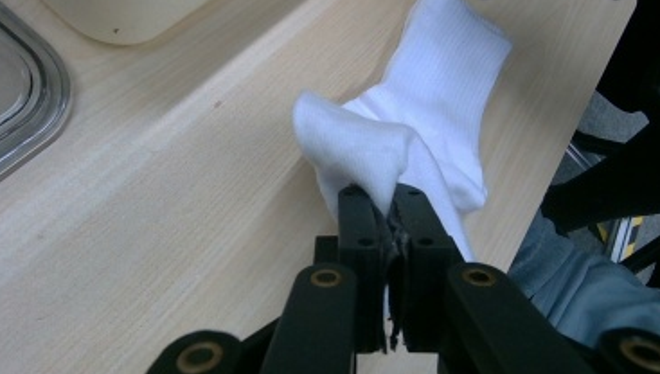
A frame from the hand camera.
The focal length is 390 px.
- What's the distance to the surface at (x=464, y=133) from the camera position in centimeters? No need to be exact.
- around 24 cm
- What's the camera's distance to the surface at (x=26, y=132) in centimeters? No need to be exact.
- around 16 cm
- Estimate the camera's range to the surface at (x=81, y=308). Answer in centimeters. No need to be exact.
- around 16 cm
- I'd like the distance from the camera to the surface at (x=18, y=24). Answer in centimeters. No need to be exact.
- around 17 cm
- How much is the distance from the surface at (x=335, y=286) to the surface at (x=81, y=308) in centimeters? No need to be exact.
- around 14 cm
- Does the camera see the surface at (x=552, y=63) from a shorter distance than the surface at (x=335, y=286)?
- no
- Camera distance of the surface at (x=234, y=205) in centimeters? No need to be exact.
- around 19 cm
